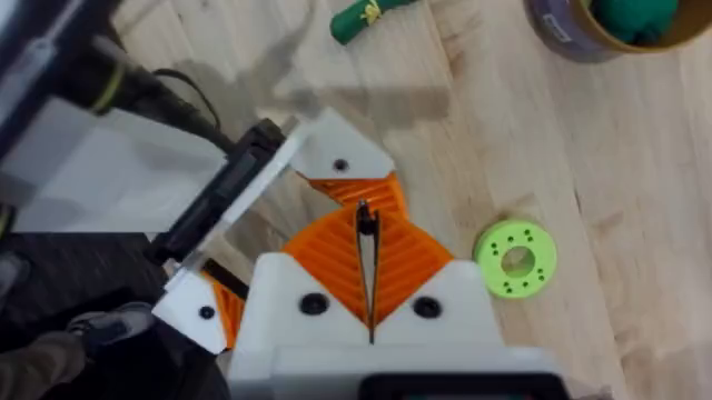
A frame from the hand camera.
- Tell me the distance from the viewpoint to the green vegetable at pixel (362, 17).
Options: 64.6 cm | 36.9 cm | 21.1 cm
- 36.9 cm
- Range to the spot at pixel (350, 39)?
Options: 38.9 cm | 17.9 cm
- 38.9 cm
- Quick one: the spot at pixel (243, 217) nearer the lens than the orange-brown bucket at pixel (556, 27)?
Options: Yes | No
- No
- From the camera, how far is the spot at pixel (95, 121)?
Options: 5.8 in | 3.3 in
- 5.8 in
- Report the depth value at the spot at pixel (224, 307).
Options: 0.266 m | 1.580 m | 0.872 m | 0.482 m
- 0.266 m
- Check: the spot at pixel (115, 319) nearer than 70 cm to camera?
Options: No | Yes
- No
